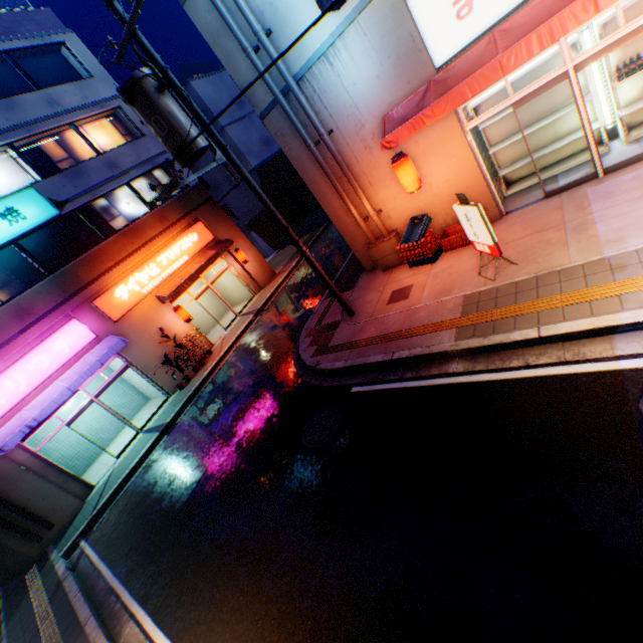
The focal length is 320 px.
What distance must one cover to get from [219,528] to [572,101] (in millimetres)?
12675

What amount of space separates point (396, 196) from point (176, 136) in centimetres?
573

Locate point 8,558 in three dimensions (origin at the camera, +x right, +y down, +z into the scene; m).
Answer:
(-10.09, 7.63, 10.37)

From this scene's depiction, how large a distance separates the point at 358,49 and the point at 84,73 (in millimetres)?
15785

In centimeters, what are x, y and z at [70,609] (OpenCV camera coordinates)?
(-579, 665, 743)

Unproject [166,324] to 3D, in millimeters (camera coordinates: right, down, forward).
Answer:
(-7431, 120, 15391)

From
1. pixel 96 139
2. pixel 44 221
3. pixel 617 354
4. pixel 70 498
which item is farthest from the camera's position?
pixel 96 139

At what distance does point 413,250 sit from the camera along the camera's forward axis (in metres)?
9.01

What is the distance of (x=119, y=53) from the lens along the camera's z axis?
681 cm

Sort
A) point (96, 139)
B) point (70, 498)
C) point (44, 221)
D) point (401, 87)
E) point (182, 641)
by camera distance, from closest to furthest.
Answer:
point (182, 641), point (401, 87), point (70, 498), point (44, 221), point (96, 139)

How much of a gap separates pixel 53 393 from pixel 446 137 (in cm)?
1505

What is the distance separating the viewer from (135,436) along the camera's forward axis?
13656mm

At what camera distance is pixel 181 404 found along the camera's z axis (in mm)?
13289

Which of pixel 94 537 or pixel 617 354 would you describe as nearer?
pixel 617 354

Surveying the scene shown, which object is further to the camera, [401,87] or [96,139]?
[96,139]

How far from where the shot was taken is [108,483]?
1178cm

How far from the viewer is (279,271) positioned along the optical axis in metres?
20.6

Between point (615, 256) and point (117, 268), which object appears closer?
point (615, 256)

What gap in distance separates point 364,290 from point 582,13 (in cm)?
716

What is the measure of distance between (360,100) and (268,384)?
8.19 m

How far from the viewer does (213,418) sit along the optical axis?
10859mm

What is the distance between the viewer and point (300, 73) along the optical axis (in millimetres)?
8016

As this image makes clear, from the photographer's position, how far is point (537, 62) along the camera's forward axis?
23.6ft
